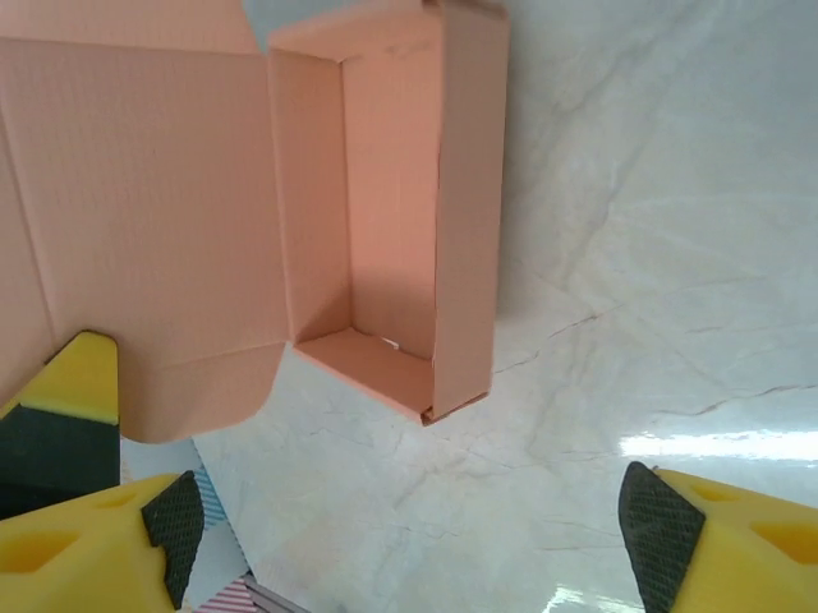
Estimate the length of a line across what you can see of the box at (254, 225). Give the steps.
Actual size: about 17.7 cm
Opposite edges: (254, 38), (254, 413)
Size in the image = 413 - 38 = 375 px
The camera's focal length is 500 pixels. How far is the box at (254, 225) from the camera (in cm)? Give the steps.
Distance = focal length * actual size / size in the image = 500 * 17.7 / 375 = 23.6 cm
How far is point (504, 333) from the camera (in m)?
0.24
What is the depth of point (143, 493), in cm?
7.9
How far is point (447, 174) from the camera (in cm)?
17.2
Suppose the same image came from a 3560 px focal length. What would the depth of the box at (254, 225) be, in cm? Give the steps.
Distance = focal length * actual size / size in the image = 3560 * 17.7 / 375 = 168.0 cm
